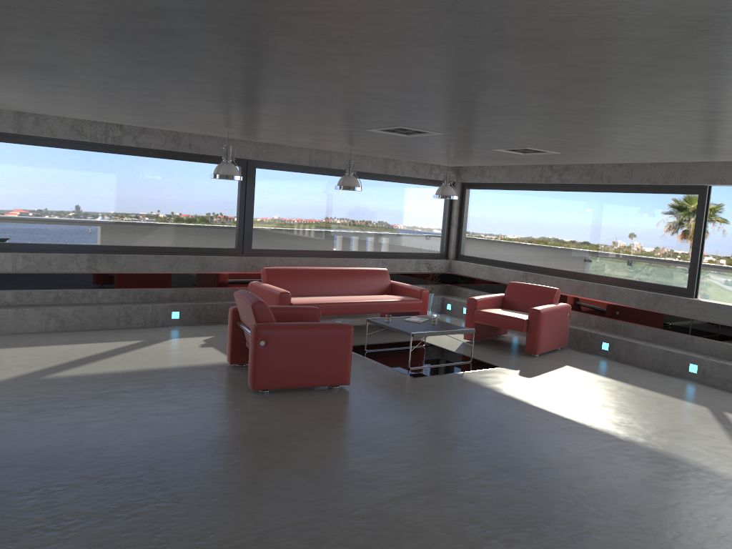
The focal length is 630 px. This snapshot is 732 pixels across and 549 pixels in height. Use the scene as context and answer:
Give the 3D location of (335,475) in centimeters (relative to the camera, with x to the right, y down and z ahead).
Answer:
(-21, 139, 440)

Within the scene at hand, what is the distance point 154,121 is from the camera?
710cm

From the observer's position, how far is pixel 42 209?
8288 mm

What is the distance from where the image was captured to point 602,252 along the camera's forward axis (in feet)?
31.7

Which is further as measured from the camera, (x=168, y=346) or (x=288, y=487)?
(x=168, y=346)

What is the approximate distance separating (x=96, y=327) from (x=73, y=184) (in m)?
1.94

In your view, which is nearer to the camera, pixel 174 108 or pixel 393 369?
pixel 174 108

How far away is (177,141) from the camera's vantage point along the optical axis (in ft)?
29.6

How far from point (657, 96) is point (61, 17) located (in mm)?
3285

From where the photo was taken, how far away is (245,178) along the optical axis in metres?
9.75

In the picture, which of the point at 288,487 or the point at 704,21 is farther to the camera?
the point at 288,487

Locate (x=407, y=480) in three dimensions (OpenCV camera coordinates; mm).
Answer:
(291, 1428, 4406)

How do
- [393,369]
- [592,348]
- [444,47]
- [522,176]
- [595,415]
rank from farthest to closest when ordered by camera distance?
[522,176] → [592,348] → [393,369] → [595,415] → [444,47]

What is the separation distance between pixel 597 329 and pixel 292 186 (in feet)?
17.1

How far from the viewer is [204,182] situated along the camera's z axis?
31.0 ft

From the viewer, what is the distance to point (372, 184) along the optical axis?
11.2m

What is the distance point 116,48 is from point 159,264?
585cm

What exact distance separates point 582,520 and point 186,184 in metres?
7.24

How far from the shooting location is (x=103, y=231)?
874 cm

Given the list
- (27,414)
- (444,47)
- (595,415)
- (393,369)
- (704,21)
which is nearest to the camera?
(704,21)

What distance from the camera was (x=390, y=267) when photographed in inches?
450

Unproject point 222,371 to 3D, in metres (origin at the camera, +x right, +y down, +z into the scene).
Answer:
(-1.54, 1.04, 6.82)

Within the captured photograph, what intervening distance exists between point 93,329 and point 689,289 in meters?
7.95
